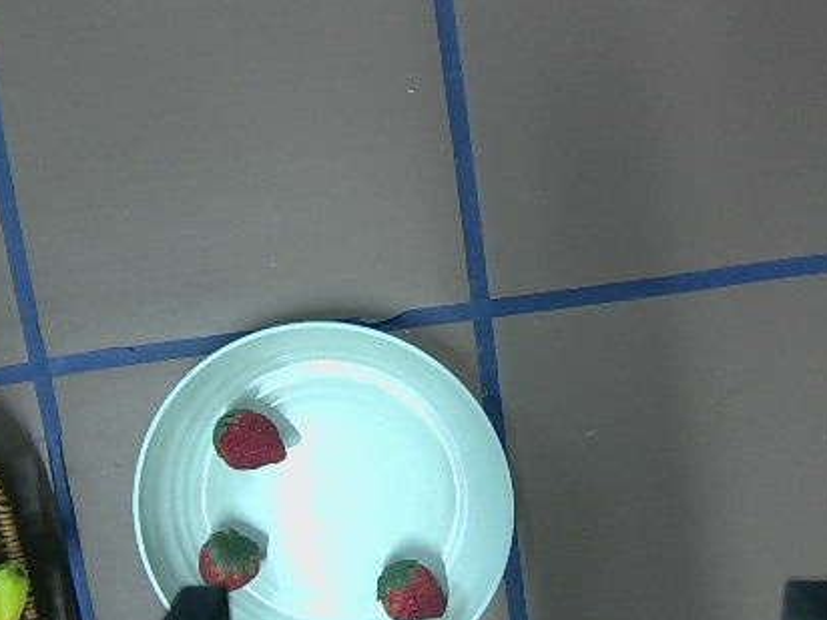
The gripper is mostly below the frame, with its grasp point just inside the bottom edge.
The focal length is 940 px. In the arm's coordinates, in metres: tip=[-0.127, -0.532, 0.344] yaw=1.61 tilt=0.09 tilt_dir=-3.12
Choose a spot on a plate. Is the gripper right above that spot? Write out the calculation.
Plate: at (362, 440)
Spot straight below the gripper: (473, 374)
Error right in the picture: about -0.059 m
Error up in the picture: about -0.035 m
Picture right, in the arm's axes = (cos(yaw), sin(yaw)) = (cos(1.61), sin(1.61)) = (-0.039, 0.999)
Picture up, in the arm's axes = (-sin(yaw), cos(yaw)) = (-0.999, -0.039)
Move = error right * picture right + error up * picture up = -0.059 * (-0.039, 0.999) + (-0.035) * (-0.999, -0.039) = (0.037, -0.058) m
Target = tip + move = (-0.127, -0.532) + (0.037, -0.058) = (-0.090, -0.590) m
Distance to move = sqrt(0.037^2 + (-0.058)^2) = 0.069 m
Lined up (within 0.02 m)? 0.069 >= 0.02, so no
